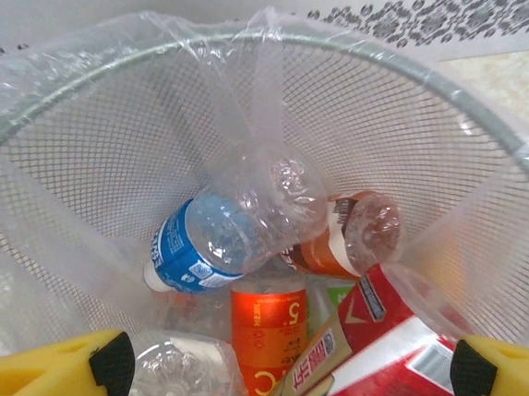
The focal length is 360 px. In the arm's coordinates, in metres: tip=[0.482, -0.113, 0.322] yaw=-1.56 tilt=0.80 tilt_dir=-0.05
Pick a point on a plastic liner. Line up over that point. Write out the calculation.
Plastic liner: at (122, 114)
Where the gripper would land: (275, 348)
Gap right in the picture ≈ -0.080 m
Gap up in the picture ≈ 0.107 m
Picture right, in the arm's axes = (cos(yaw), sin(yaw)) = (cos(-1.56), sin(-1.56)) = (0.011, -1.000)
Picture up, in the arm's axes = (-sin(yaw), cos(yaw)) = (1.000, 0.011)
Move = gap right * picture right + gap up * picture up = -0.080 * (0.011, -1.000) + 0.107 * (1.000, 0.011) = (0.106, 0.081) m
Goal = tip + move = (0.482, -0.113) + (0.106, 0.081) = (0.588, -0.032) m
Distance to move = sqrt(0.106^2 + 0.081^2) = 0.133 m
Lined up already (within 0.02 m)? 0.133 >= 0.02, so no
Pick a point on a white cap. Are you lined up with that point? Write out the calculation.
White cap: at (149, 277)
Where the gripper would land: (275, 348)
Gap right in the picture ≈ -0.088 m
Gap up in the picture ≈ 0.045 m
Picture right, in the arm's axes = (cos(yaw), sin(yaw)) = (cos(-1.56), sin(-1.56)) = (0.011, -1.000)
Picture up, in the arm's axes = (-sin(yaw), cos(yaw)) = (1.000, 0.011)
Move = gap right * picture right + gap up * picture up = -0.088 * (0.011, -1.000) + 0.045 * (1.000, 0.011) = (0.044, 0.088) m
Goal = tip + move = (0.482, -0.113) + (0.044, 0.088) = (0.526, -0.025) m
Distance to move = sqrt(0.044^2 + 0.088^2) = 0.098 m
Lined up (within 0.02 m)? 0.098 >= 0.02, so no
